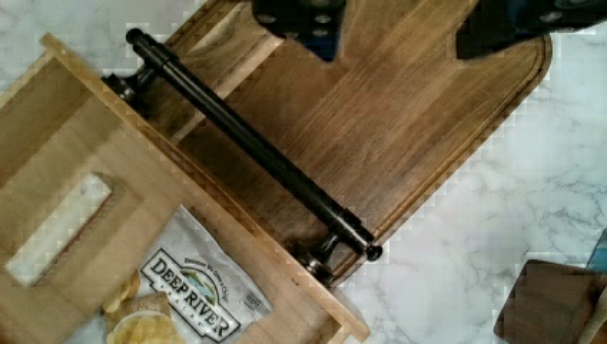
How far is it from the dark wooden tray at (401, 122) over to the pulled-out drawer at (142, 166)? Tell me briefly.
=> Roughly 26.8 cm in a straight line.
What distance is the dark wooden tray at (401, 122) from the camera at? Tell me briefly.
=> Looks like 46.0 cm.
camera to the pulled-out drawer at (142, 166) distance pls
Tell me briefly.
=> Depth: 44.5 cm.
Let me know whether the spot at pixel (234, 125) is farther from the camera than 20 cm.
=> yes
Quick sanity check: the spot at pixel (514, 244) more than 100 cm out from the camera?
=> no
What's the depth of the spot at pixel (42, 209) in this frame? Tell me briefly.
=> Approximately 44.4 cm.
Find the distance between the spot at pixel (533, 135) and the camera. Answer in a sentence.
=> It's roughly 46.2 cm from the lens.
